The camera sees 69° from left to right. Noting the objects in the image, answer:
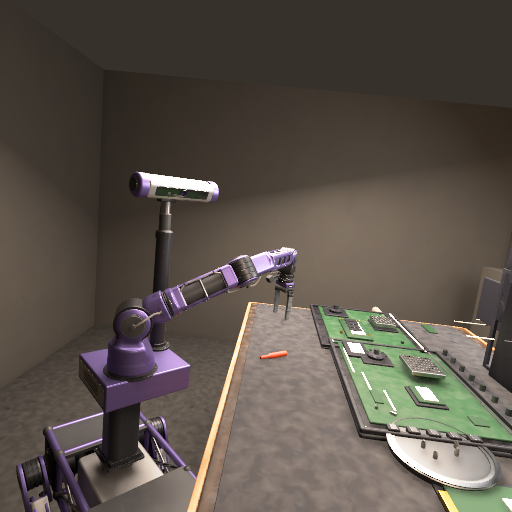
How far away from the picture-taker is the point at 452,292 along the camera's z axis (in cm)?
333.0

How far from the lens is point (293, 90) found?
3.152 m

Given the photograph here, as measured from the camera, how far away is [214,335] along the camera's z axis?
3535 millimetres

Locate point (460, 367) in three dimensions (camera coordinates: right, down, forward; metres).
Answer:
(0.855, 0.466, 1.540)

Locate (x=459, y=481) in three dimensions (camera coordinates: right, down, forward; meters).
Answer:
(0.510, 0.565, 0.923)

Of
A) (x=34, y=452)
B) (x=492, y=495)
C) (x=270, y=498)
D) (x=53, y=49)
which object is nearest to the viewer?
(x=270, y=498)

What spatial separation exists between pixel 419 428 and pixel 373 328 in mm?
919

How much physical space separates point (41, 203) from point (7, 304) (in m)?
0.721

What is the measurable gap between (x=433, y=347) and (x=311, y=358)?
0.740 metres

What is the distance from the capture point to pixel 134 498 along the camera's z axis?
104.9 centimetres

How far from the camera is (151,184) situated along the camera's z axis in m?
1.060

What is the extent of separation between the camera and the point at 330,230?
3.314m

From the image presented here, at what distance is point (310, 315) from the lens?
2228mm

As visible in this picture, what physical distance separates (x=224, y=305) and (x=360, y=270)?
4.264 ft

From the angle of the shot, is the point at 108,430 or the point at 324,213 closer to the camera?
the point at 108,430

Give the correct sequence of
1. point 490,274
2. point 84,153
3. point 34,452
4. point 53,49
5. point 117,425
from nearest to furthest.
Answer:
point 117,425, point 34,452, point 53,49, point 490,274, point 84,153

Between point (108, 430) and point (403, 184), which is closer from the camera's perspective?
point (108, 430)

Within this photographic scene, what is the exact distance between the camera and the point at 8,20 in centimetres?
210.7

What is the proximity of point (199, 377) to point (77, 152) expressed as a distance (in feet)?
6.665

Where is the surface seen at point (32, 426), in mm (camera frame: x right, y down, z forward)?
(-1254, 957, 2067)

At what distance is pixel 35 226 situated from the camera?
8.369 ft

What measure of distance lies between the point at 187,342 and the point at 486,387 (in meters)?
2.527
